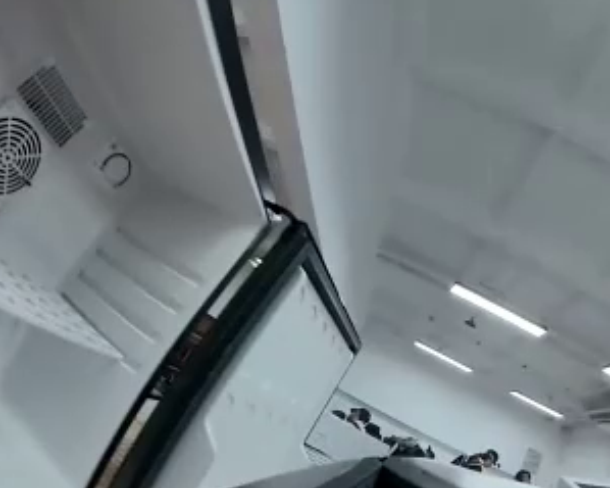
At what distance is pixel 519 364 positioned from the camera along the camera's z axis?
4.521 meters

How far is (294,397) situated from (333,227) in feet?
7.721

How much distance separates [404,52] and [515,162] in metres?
1.437

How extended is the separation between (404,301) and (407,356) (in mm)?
1633

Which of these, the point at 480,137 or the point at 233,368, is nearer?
the point at 233,368

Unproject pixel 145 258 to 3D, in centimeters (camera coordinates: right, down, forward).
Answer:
(-20.5, 1.3, 39.9)

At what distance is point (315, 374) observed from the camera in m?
0.555

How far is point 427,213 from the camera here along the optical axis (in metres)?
3.738

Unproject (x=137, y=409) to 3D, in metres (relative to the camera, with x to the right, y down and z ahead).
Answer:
(-0.198, 0.173, 0.311)

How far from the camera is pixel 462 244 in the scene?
3699 mm

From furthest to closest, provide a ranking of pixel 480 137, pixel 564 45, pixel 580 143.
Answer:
pixel 480 137 → pixel 580 143 → pixel 564 45

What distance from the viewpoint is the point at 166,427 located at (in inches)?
11.81

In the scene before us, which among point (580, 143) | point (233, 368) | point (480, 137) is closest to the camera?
point (233, 368)

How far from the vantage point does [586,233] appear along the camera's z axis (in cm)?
240.1

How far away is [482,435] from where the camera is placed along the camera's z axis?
4.930 meters

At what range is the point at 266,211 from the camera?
40.5cm

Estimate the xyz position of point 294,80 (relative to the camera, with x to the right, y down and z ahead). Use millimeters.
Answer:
(-76, -818, 1546)

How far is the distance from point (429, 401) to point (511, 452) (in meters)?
2.259

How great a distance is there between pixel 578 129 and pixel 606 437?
7.029 meters

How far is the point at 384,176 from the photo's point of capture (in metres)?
3.334

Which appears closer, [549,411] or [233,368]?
[233,368]

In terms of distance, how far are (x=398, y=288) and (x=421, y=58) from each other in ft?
12.408

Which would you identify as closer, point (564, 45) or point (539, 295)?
point (564, 45)
